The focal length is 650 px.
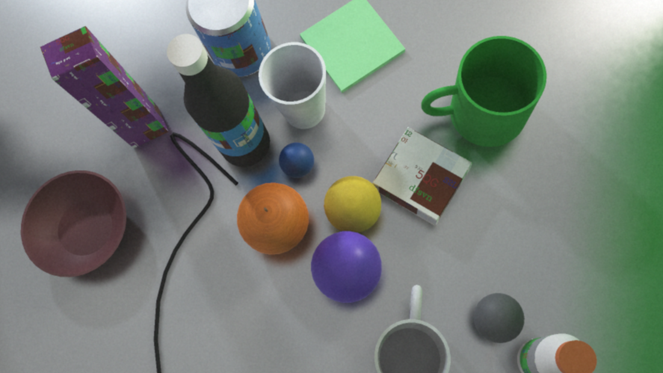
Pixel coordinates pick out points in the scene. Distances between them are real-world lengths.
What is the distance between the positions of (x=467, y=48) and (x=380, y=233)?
0.246 m

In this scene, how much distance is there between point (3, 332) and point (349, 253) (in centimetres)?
40.5

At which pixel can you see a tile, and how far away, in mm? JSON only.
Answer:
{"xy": [353, 42], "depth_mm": 775}

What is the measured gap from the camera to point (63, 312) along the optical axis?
2.382ft

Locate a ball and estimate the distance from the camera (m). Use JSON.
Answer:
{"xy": [498, 318], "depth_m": 0.635}

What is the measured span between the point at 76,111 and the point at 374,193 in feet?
1.265

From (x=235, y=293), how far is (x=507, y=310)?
0.289 metres

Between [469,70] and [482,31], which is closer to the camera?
[469,70]

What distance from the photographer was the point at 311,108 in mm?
691

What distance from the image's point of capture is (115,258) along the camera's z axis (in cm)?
73.8

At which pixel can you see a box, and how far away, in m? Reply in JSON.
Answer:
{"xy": [421, 176], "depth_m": 0.702}

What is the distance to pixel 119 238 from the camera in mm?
709

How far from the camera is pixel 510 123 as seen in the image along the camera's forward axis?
0.667 metres

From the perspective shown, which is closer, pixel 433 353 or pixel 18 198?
pixel 433 353

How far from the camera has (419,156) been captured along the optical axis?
2.323 feet

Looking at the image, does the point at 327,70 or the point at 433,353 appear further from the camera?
the point at 327,70

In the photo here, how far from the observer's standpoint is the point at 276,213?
0.662 metres

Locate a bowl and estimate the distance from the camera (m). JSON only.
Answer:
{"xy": [73, 223], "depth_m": 0.749}

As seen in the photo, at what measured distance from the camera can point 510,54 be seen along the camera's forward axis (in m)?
0.692

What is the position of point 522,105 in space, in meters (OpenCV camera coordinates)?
(0.217, -0.093, 0.739)

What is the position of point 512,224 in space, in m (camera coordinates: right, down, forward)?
(0.197, 0.042, 0.708)
